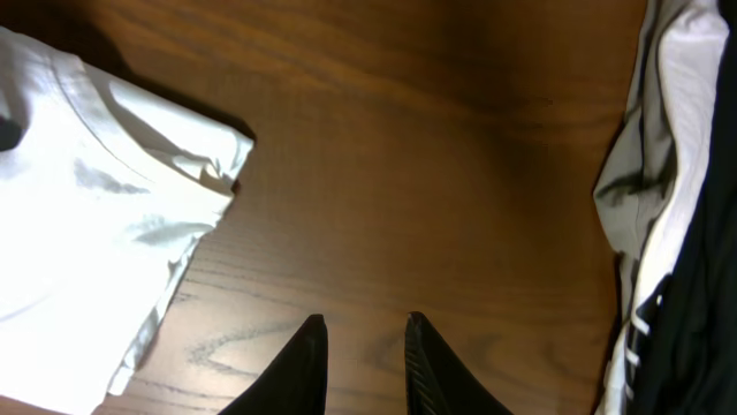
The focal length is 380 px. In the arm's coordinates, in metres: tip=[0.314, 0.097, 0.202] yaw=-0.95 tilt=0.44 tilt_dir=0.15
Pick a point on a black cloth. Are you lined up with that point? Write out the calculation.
Black cloth: pixel (686, 374)
Where the gripper would land: (311, 238)
Offset right in the picture: about 0.334 m
Offset up in the picture: about -0.124 m
Picture right, in the arm's axes = (cos(yaw), sin(yaw)) = (cos(-0.95), sin(-0.95)) = (0.582, -0.813)
Picture up, in the arm's axes = (-sin(yaw), cos(yaw)) = (0.813, 0.582)
Move = offset right * picture right + offset up * picture up = 0.334 * (0.582, -0.813) + (-0.124) * (0.813, 0.582) = (0.094, -0.344) m
Target = tip + move = (0.314, 0.097) + (0.094, -0.344) = (0.408, -0.247) m
Distance to move = sqrt(0.094^2 + (-0.344)^2) = 0.357 m
Lined up (within 0.02 m)? 0.357 >= 0.02, so no
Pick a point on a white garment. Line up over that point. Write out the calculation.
White garment: pixel (121, 167)
Where the gripper would land: (311, 238)
Offset right in the picture: about -0.123 m
Offset up in the picture: about 0.051 m
Picture right, in the arm's axes = (cos(yaw), sin(yaw)) = (cos(-0.95), sin(-0.95)) = (0.582, -0.813)
Picture up, in the arm's axes = (-sin(yaw), cos(yaw)) = (0.813, 0.582)
Move = offset right * picture right + offset up * picture up = -0.123 * (0.582, -0.813) + 0.051 * (0.813, 0.582) = (-0.030, 0.130) m
Target = tip + move = (0.314, 0.097) + (-0.030, 0.130) = (0.284, 0.227) m
Distance to move = sqrt((-0.030)^2 + 0.130^2) = 0.133 m
Lined up already (within 0.02 m)? 0.133 >= 0.02, so no
